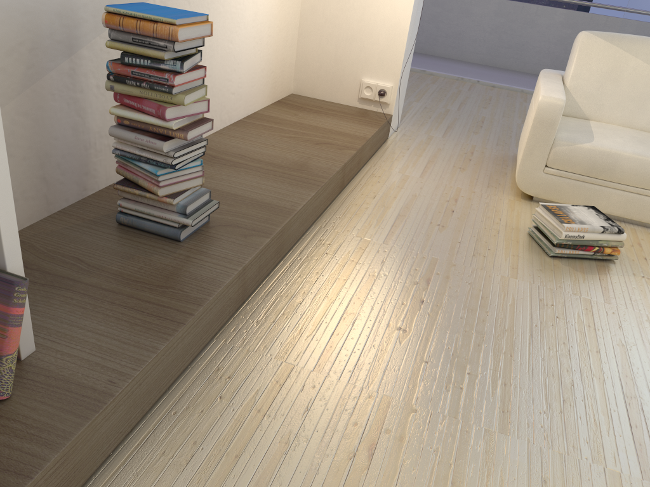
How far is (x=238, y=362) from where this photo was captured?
5.34 ft

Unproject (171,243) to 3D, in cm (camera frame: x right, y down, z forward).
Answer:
(-51, 0, 185)

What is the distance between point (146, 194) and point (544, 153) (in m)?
2.07

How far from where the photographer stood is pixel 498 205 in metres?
2.95

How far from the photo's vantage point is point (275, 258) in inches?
81.6

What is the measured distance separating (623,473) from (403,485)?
592 millimetres

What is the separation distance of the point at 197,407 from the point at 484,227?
1718 millimetres

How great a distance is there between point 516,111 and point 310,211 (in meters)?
3.27

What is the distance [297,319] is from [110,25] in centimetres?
104

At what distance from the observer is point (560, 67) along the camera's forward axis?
6567mm

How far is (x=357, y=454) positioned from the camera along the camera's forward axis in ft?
4.54

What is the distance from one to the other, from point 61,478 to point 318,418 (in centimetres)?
62

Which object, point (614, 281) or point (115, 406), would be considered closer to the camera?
point (115, 406)

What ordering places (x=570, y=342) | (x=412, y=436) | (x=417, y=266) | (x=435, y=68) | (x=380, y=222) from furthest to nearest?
(x=435, y=68), (x=380, y=222), (x=417, y=266), (x=570, y=342), (x=412, y=436)

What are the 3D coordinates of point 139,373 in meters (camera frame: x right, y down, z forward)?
(-0.43, 0.30, 1.31)

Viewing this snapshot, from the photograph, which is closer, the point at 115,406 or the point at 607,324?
the point at 115,406

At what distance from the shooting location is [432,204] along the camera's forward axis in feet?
9.36

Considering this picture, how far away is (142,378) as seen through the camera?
1.33 m

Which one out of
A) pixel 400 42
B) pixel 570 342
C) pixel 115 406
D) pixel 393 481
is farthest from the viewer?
pixel 400 42

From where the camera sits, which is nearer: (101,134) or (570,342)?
(570,342)

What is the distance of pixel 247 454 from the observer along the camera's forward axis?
134 centimetres

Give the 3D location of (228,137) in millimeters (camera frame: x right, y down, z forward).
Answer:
(-489, -541, 2862)

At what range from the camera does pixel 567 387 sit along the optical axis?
5.63 ft
